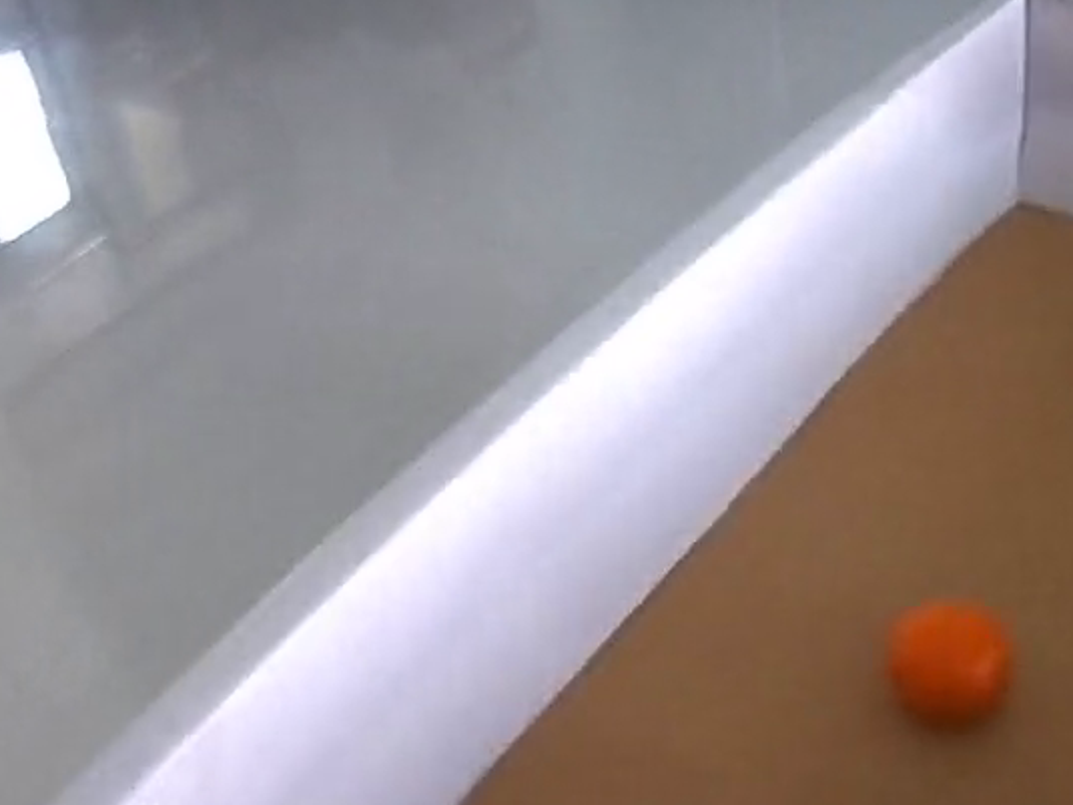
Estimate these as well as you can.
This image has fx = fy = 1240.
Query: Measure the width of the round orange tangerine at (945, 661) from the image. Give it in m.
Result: Around 0.033 metres across.
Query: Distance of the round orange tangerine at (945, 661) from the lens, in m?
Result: That's 0.317 metres.
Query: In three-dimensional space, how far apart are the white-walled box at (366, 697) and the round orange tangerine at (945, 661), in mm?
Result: Around 146 millimetres.
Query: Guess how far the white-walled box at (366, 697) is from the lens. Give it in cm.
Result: Roughly 26.9 centimetres.
